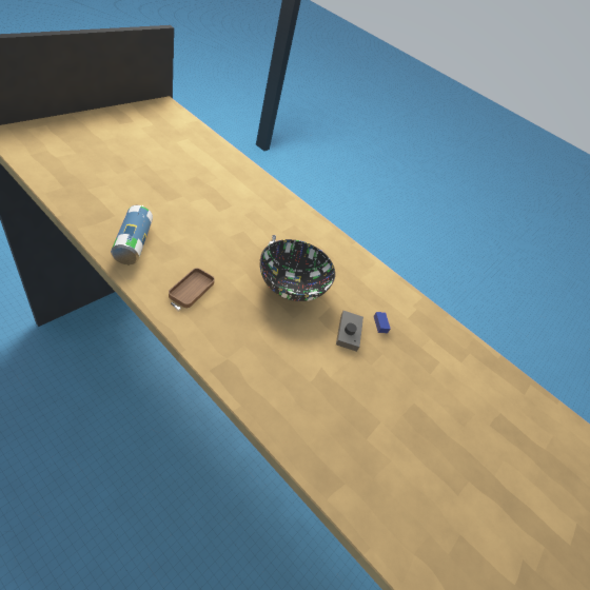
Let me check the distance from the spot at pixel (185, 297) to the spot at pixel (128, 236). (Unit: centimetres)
16.5
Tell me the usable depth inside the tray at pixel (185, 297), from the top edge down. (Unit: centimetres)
1.0
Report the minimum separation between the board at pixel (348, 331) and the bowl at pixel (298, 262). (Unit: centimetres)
5.6
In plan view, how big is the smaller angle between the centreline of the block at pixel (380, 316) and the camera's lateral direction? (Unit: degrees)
84
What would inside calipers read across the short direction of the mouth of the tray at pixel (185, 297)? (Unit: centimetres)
4.7
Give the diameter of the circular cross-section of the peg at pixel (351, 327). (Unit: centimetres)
2.2
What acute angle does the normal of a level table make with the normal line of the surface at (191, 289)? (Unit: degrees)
1
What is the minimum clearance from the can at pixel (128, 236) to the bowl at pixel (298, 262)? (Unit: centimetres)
23.7
